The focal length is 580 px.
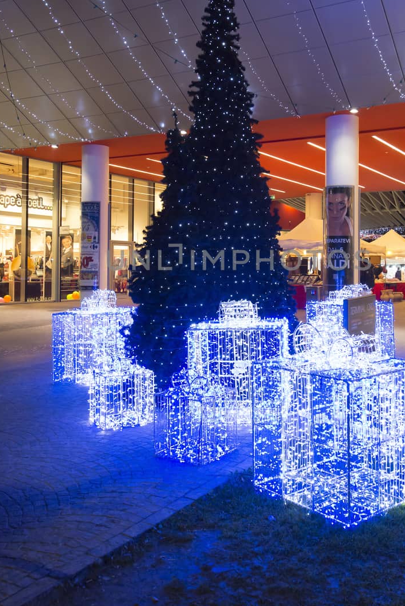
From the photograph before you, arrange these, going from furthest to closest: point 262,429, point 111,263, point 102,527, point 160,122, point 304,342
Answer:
point 111,263
point 160,122
point 304,342
point 262,429
point 102,527

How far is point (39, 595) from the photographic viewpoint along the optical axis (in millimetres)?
3027

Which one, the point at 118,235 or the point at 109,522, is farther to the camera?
the point at 118,235

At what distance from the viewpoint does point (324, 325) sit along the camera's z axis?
21.4 feet

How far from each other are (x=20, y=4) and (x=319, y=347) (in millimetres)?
14768

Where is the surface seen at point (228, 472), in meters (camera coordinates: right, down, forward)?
(0.22, 1.37, 4.88)

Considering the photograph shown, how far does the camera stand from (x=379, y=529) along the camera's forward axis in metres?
3.70

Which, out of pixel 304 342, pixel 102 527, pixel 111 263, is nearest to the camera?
pixel 102 527

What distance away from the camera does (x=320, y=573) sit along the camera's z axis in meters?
3.22

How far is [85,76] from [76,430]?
13779mm

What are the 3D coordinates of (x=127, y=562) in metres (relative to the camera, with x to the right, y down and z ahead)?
(-0.42, 1.45, 3.43)

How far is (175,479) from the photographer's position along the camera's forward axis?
473cm

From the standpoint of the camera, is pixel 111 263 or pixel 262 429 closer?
pixel 262 429

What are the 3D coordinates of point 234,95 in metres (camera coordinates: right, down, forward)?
(0.40, -2.58, 7.04)

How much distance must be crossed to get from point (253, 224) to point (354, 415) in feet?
9.66

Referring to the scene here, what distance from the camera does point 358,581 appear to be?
3.13 meters

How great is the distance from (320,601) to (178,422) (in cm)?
239

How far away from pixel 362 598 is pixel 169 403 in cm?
256

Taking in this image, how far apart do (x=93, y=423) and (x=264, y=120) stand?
12195 millimetres

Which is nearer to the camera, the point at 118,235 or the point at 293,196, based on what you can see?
the point at 118,235

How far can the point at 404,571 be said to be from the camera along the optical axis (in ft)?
10.5

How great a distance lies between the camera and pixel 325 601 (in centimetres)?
295

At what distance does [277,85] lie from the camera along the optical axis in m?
14.8
